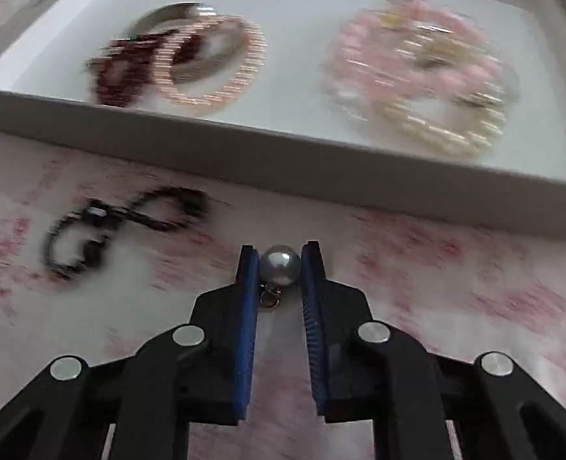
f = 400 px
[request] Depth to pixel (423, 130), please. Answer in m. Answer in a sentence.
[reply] Pixel (423, 130) lies at roughly 0.148m from the camera.
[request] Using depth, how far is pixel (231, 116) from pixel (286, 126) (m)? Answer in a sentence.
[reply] In the real scene, pixel (231, 116) and pixel (286, 126) are separated by 0.025m, point to point.
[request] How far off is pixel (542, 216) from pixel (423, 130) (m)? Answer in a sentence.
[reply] The straight-line distance between pixel (423, 130) and pixel (542, 216) is 0.058m.
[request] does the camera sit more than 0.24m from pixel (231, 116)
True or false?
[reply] False.
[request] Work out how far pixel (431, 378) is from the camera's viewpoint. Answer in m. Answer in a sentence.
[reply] The distance between the camera and pixel (431, 378) comes out to 0.066m.
